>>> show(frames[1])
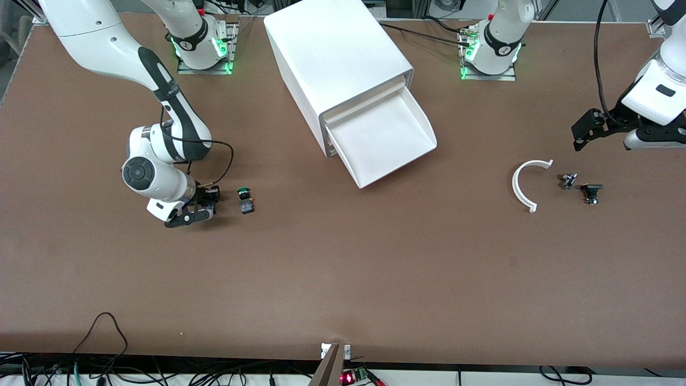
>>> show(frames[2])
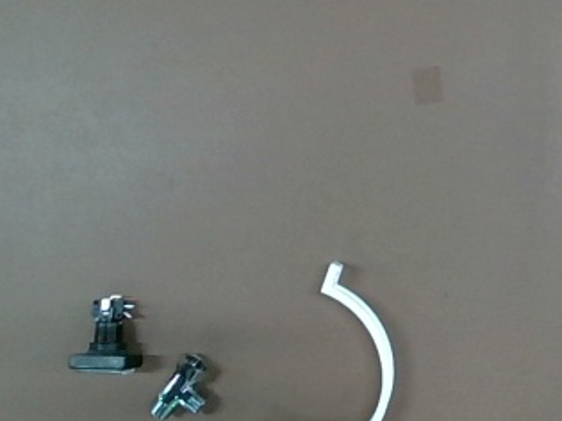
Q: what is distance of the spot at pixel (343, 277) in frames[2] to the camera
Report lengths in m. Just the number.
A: 0.584
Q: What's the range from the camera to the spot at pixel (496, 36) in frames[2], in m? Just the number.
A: 0.547
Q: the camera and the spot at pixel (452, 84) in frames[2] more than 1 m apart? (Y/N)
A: N
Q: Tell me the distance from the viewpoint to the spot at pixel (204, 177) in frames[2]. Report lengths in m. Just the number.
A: 0.612
